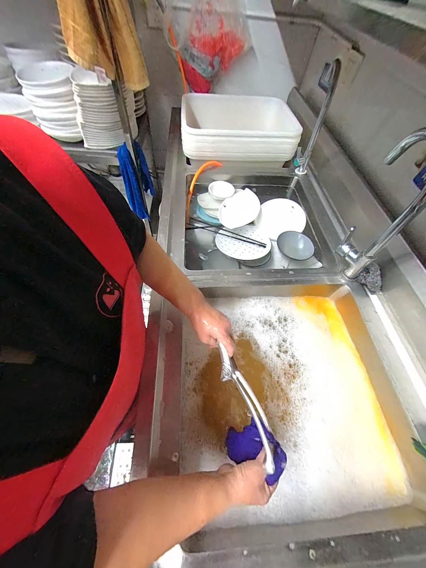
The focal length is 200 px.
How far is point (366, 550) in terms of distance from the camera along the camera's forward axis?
1.122 ft

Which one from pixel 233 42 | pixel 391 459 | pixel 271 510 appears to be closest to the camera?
pixel 271 510

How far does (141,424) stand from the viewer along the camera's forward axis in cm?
41.2

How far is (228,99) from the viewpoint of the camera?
3.361ft

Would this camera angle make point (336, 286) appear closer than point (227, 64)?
Yes

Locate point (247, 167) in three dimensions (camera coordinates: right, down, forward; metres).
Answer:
(0.154, -0.521, 0.902)

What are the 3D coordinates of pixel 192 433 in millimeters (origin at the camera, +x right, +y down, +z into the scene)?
(-49, 352, 475)

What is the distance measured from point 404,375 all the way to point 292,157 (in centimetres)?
91.5

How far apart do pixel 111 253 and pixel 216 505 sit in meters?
0.397

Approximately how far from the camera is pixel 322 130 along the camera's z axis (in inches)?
31.65

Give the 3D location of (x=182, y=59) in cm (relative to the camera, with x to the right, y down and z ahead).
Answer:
(-15.2, -113.4, 102.1)

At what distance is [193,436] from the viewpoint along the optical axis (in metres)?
0.472

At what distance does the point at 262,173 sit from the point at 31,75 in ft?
3.486

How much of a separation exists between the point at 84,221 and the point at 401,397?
713 mm

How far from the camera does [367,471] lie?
1.521ft

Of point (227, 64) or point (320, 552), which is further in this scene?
point (227, 64)

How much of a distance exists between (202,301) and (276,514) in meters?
0.454

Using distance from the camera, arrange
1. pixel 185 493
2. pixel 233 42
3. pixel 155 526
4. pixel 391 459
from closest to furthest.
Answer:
pixel 155 526, pixel 185 493, pixel 391 459, pixel 233 42

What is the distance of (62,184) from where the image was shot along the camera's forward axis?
0.691 ft

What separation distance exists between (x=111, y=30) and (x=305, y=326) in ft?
3.800

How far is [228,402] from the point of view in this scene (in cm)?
51.8

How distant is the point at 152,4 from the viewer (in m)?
0.902
